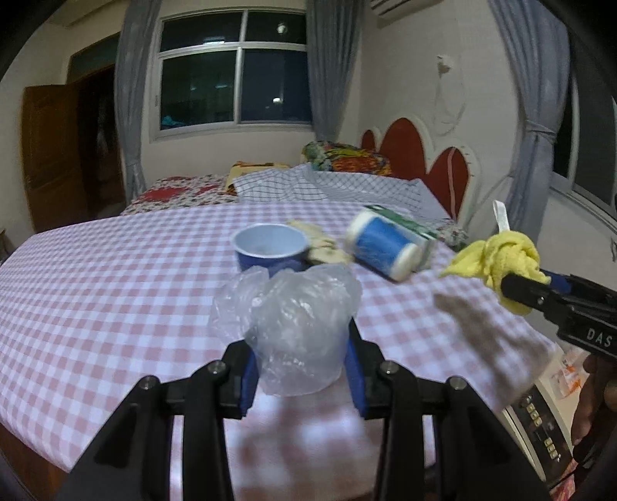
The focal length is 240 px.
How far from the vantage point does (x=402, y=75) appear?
1.261 meters

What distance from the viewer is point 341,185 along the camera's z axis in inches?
61.27

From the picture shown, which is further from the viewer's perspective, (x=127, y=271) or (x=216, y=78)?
(x=216, y=78)

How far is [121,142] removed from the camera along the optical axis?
60.00 inches

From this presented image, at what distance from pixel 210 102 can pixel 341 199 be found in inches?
65.63

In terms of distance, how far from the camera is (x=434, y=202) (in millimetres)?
1191

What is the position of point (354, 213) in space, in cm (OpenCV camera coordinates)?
(11.6, -10.5, 48.8)

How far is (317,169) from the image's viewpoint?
5.527 feet

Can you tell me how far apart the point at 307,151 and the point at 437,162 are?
107.6 centimetres

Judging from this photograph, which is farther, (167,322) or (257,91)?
(257,91)

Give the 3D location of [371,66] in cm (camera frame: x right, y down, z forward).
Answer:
(68.3, -188.9, 159.6)

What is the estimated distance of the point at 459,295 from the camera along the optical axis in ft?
0.874

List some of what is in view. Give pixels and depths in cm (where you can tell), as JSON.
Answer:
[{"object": "crumpled clear plastic bag", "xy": [297, 328]}, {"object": "blue-and-white container", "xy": [382, 247], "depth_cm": 27.6}, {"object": "checked tablecloth", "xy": [116, 293], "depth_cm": 23.1}, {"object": "blue cup", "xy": [270, 251]}]

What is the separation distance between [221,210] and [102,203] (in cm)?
285.9

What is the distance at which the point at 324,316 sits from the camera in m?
0.110

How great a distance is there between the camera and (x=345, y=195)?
1438mm

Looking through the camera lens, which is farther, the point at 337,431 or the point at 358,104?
the point at 358,104

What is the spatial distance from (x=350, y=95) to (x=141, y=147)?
85.69 inches
